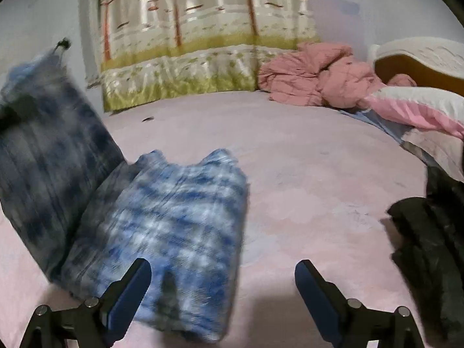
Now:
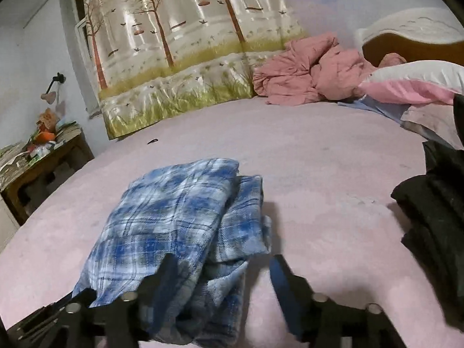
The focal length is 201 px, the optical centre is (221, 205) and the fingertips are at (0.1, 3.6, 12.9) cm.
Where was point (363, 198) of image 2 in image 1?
[357, 208]
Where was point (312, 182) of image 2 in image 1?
[307, 184]
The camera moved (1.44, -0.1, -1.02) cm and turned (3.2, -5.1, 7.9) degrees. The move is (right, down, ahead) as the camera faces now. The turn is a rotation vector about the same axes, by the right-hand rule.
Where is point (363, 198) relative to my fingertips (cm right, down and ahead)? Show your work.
In image 1: (357, 208)
Lens distortion: too large to triangulate
Depth by eye ≈ 23.6 cm
Right of the camera ≈ 20.4 cm
Down from the camera ≈ -1.1 cm
Offset = (right, down, depth) − fingertips = (20.4, -1.1, 23.6) − (0.1, 3.6, 12.9) = (20.3, -4.7, 10.7) cm
Would the fingertips close on that exact spot? no
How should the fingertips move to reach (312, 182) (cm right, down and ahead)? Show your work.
In image 1: (307, 184)
Lens distortion: small
With the camera's turn undone = (307, 184) rotated by (-3.2, 5.1, -7.9) degrees = (325, 181)
Parallax in x = 325 − 312 = 13 px
Pixels from centre = 325 − 221 = 104 px
Depth = (focal length × move right − pixels from centre × move ahead) ÷ parallax = (201 × 1.44 − 104 × (-1.02)) ÷ 13 = (289.44 − (-106.08)) ÷ 13 = 395.52 ÷ 13 = 30.4 cm
Right of the camera ≈ 14.9 cm
Down from the camera ≈ -3.8 cm
Offset = (right, down, depth) − fingertips = (14.9, -3.8, 30.4) − (0.1, 3.6, 12.9) = (14.8, -7.4, 17.5) cm
Would the fingertips close on that exact spot? no
